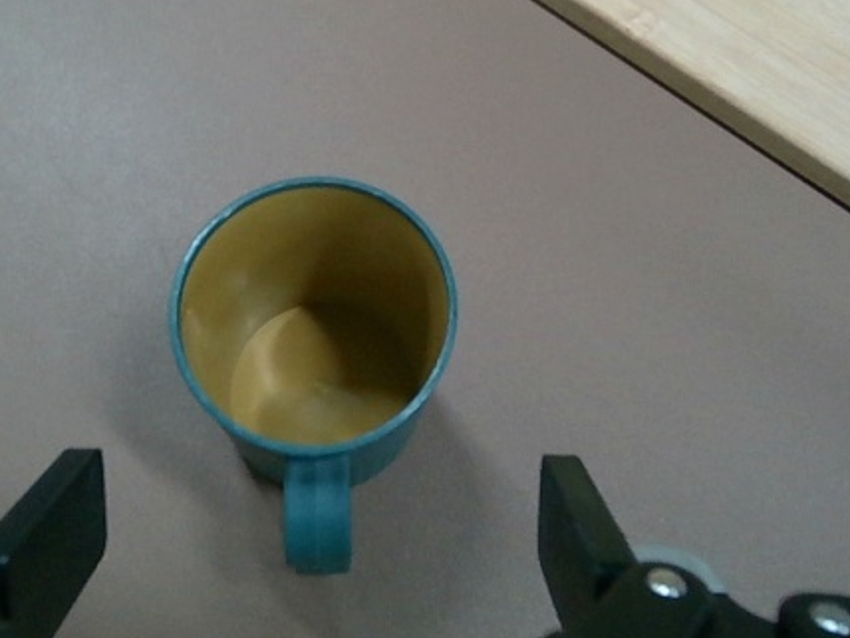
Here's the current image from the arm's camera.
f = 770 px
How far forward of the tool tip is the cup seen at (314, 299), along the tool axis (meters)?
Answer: around 0.152 meters
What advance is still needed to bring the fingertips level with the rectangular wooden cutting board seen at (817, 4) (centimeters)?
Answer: around 23.9 centimeters
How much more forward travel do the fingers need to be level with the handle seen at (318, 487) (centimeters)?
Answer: around 4.0 centimeters
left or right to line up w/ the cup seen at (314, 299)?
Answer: left
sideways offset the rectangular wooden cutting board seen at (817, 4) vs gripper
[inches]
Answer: 9.3 inches right
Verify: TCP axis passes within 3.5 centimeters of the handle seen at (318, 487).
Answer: yes
